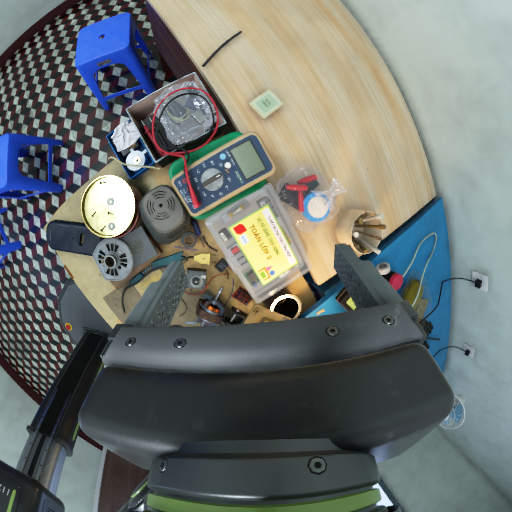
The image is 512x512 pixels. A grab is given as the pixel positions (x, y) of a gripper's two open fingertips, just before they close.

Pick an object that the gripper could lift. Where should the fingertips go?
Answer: [[255, 92], [277, 115]]

